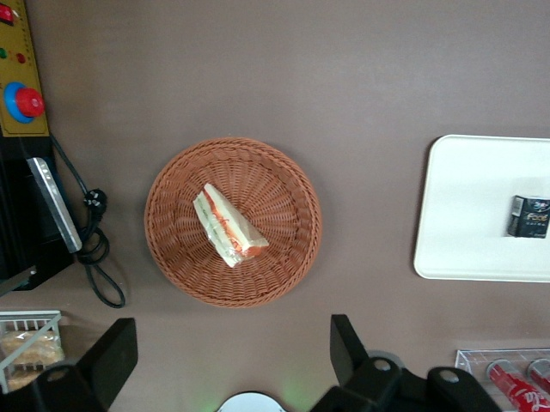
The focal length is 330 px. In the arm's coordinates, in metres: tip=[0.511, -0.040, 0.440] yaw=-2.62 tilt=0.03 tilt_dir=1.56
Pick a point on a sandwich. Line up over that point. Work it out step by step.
Sandwich: at (229, 226)
Spot straight below the gripper: (272, 193)
Offset right in the image ≈ -0.065 m
Offset up in the image ≈ -0.039 m
Image right, in the arm's axes = (cos(yaw), sin(yaw)) = (cos(-2.62), sin(-2.62)) = (-0.867, -0.498)
Image up, in the arm's axes = (-sin(yaw), cos(yaw)) = (0.498, -0.867)
Move = offset right * image right + offset up * image up = -0.065 * (-0.867, -0.498) + (-0.039) * (0.498, -0.867) = (0.037, 0.066) m
New position = tip + move = (0.511, -0.040) + (0.037, 0.066) = (0.548, 0.026) m
Length of the move = sqrt(0.037^2 + 0.066^2) = 0.076 m
Lined up already (within 0.02 m)? 0.076 >= 0.02, so no
